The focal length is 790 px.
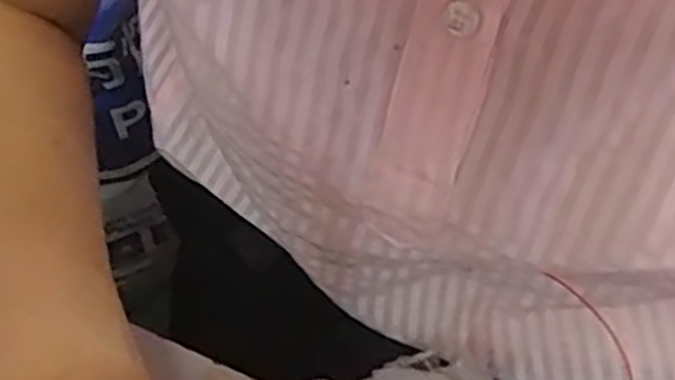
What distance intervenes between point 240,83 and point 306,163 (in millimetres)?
39

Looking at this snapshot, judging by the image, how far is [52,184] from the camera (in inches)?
11.23

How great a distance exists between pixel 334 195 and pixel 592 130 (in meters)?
0.089

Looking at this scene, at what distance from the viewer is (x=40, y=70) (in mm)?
312

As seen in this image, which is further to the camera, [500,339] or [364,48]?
[500,339]

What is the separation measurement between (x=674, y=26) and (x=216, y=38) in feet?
0.430

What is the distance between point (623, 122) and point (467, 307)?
133 millimetres

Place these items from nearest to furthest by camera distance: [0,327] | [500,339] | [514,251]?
[0,327], [514,251], [500,339]

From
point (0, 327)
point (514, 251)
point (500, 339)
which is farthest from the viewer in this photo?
point (500, 339)

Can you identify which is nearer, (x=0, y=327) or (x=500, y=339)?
(x=0, y=327)

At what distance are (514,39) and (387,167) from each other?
60mm

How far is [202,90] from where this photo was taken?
0.993 ft

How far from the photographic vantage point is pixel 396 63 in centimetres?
25.7

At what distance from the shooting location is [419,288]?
351 millimetres

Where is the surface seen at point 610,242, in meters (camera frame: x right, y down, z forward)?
(0.086, 0.015, 0.271)

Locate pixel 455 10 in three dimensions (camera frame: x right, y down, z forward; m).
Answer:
(0.036, -0.055, 0.243)

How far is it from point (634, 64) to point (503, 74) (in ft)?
0.120

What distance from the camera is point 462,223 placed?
0.280 metres

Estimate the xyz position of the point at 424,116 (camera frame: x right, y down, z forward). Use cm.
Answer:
(2.8, -2.4, 26.3)

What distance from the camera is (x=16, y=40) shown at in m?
0.315

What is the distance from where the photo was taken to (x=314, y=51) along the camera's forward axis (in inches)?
9.91

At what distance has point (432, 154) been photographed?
0.268 metres
